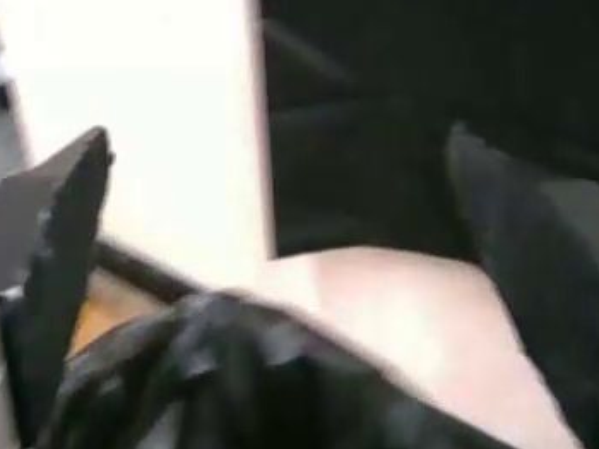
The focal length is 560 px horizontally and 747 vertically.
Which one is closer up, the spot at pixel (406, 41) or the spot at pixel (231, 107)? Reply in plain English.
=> Closer: the spot at pixel (406, 41)
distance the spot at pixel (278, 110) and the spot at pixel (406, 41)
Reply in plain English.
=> Approximately 10.9 cm.
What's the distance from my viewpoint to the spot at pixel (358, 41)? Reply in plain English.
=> 42.0 cm, roughly.
